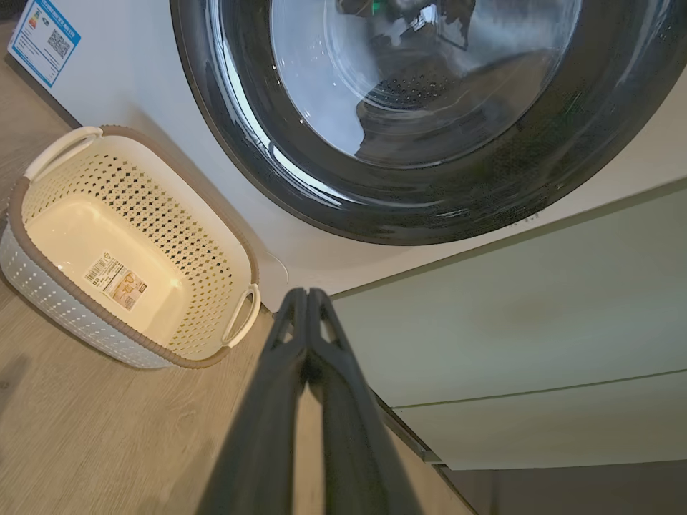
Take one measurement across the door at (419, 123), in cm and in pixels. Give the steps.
Real size ~ 47.3 cm
Edges: (206, 123), (646, 123)
Size in the image = 646 - 206 = 440 px
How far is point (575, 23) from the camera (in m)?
0.321
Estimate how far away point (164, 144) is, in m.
0.509
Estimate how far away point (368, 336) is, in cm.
70.8
